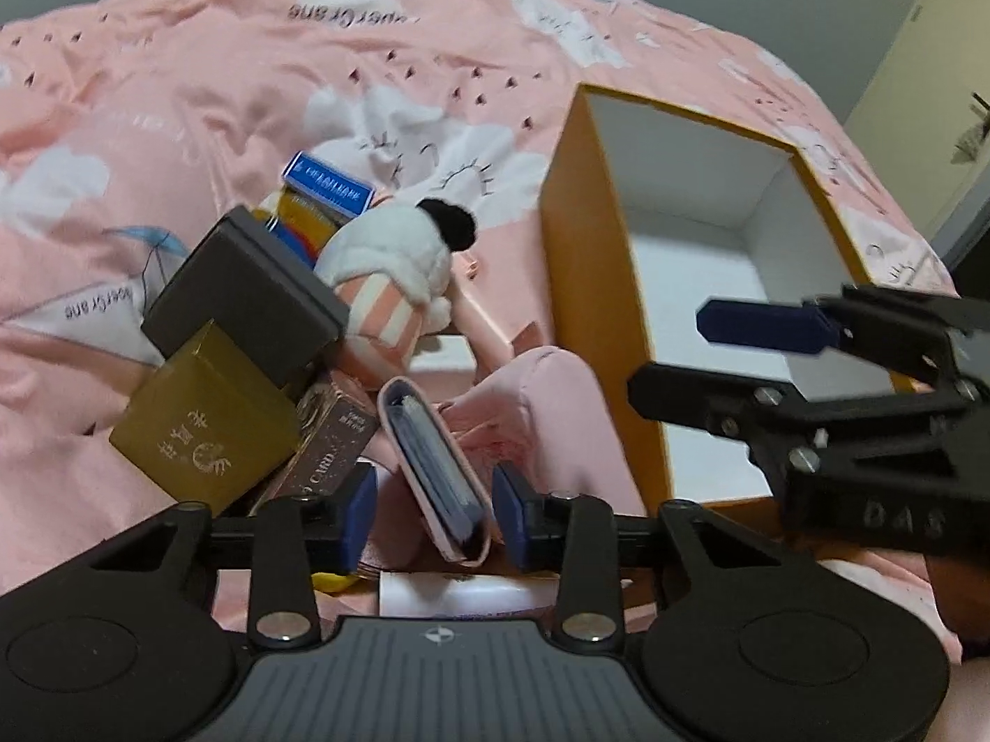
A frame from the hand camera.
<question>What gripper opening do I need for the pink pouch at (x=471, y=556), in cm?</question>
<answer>Probably around 2.4 centimetres.</answer>
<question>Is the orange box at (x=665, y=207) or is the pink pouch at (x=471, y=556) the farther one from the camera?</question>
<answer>The orange box is more distant.</answer>
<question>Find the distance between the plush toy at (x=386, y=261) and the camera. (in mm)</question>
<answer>It's roughly 265 millimetres from the lens.</answer>
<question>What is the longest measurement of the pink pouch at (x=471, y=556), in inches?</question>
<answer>About 3.2 inches.</answer>
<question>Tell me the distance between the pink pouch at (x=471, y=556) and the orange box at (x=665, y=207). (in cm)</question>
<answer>Around 35.8 centimetres, point to point.</answer>
